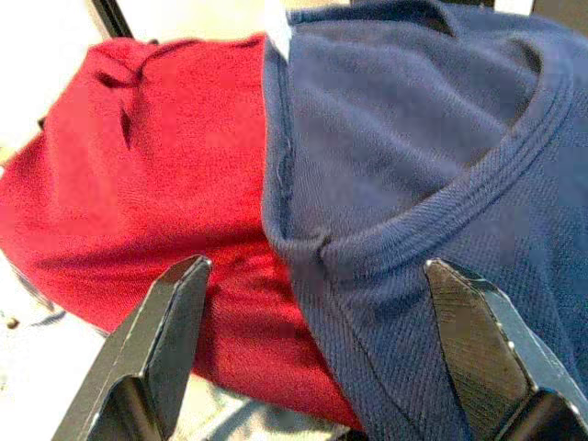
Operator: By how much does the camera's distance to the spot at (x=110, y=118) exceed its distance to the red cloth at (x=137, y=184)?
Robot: By about 3.0 cm.
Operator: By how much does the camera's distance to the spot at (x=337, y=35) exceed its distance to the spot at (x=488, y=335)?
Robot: By about 10.6 cm.
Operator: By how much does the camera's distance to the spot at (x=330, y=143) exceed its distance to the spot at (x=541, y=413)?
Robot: By about 6.6 cm.
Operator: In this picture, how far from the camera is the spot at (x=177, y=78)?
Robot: Approximately 19.3 cm.
